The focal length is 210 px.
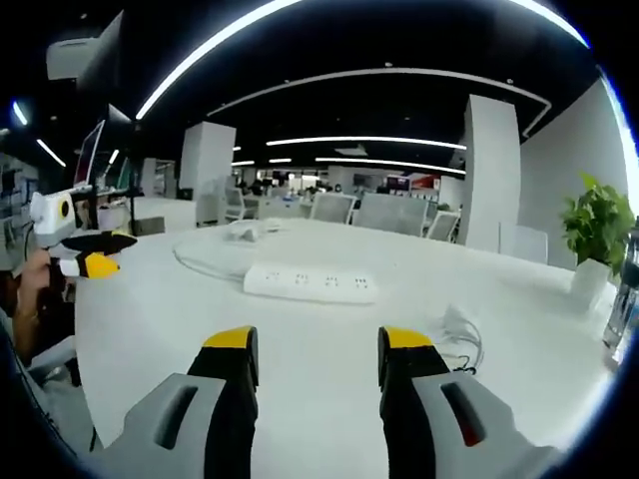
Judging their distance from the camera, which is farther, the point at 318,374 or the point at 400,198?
the point at 400,198

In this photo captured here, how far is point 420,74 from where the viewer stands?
5.547 feet

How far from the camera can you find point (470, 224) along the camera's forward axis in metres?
1.860

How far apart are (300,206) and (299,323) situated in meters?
2.556

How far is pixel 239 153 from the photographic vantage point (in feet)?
15.864

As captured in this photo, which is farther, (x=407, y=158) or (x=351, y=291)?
(x=407, y=158)

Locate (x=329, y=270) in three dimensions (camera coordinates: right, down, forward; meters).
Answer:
(0.020, 0.051, 0.339)

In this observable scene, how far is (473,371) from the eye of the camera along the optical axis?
0.450 feet

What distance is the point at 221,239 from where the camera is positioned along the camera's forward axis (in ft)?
1.971

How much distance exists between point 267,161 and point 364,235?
4.370 m

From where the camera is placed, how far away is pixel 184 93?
2.561 meters

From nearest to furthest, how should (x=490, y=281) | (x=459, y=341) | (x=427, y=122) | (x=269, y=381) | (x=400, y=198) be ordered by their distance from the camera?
(x=269, y=381), (x=459, y=341), (x=490, y=281), (x=400, y=198), (x=427, y=122)

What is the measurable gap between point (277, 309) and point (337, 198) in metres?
1.760

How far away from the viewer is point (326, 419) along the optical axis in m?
0.119

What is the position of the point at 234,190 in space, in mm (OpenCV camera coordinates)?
(-1370, -813, 3264)

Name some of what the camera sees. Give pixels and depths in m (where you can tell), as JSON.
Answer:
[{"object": "white worktop", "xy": [300, 349], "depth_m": 0.203}, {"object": "charger", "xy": [461, 329], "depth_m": 0.191}, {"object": "white power strip", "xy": [311, 282], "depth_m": 0.307}, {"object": "plant", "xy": [601, 220]}, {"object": "white cable", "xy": [205, 265]}]

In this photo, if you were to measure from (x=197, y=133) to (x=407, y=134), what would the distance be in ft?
15.028

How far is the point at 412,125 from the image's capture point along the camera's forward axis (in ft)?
10.175
